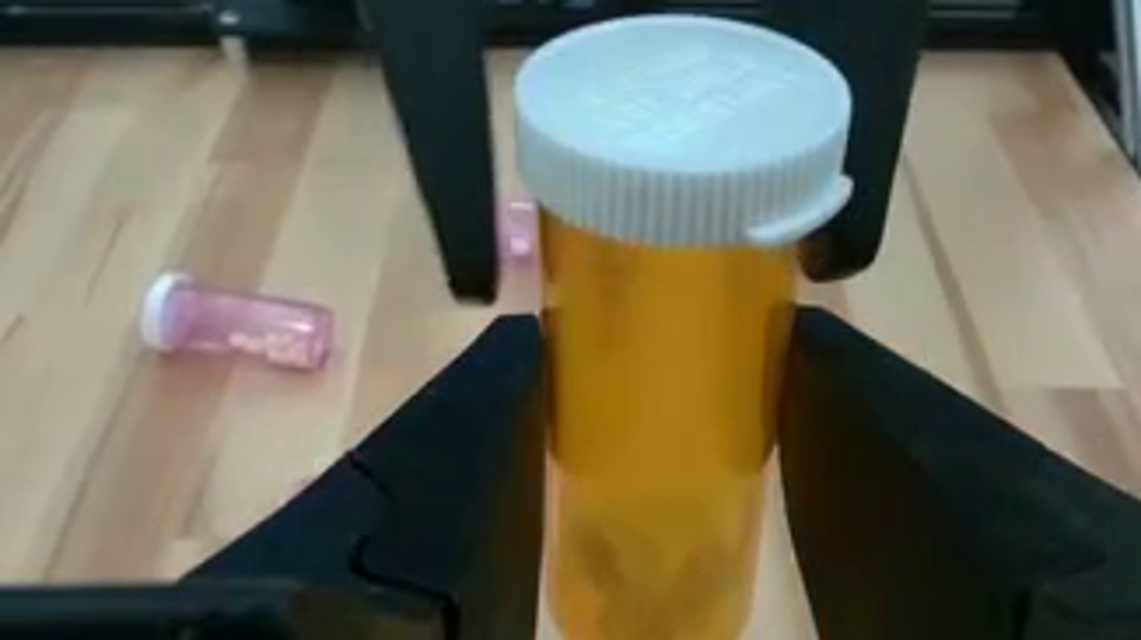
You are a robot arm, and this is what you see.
<question>Which one's nearer, the pink bottle located at (x=201, y=320) or the cap located at (x=684, y=110)?</question>
<answer>the cap</answer>
<question>how wide would u say the cap located at (x=684, y=110) is</question>
<answer>about 2.4 cm</answer>
<question>Say how far the pink bottle located at (x=201, y=320) is from the cap located at (x=684, y=110).</question>
<answer>about 34.1 cm</answer>
